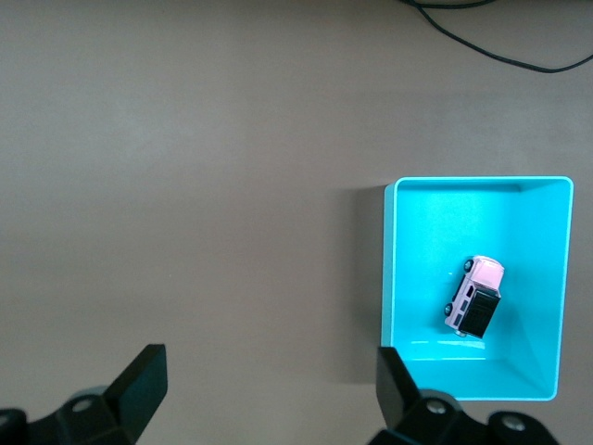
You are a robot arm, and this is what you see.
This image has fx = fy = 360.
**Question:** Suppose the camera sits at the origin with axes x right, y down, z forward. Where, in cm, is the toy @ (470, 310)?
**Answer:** (24.9, 12.5, 51.7)

